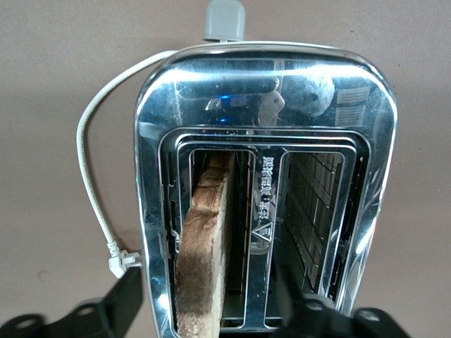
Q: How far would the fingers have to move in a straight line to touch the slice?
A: The gap from the gripper tips to the slice is around 0.039 m.
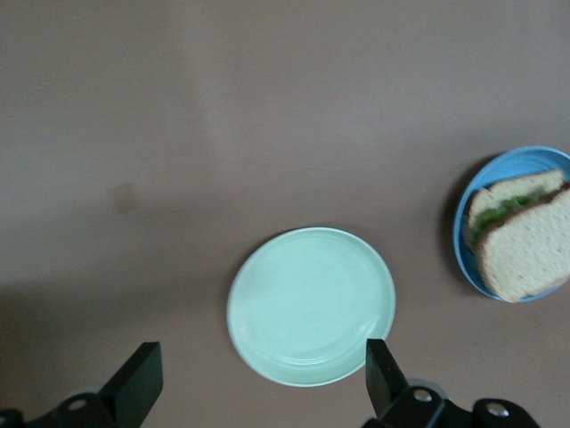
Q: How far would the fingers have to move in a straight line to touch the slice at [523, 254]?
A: The gap from the gripper tips to the slice at [523, 254] is around 0.373 m.
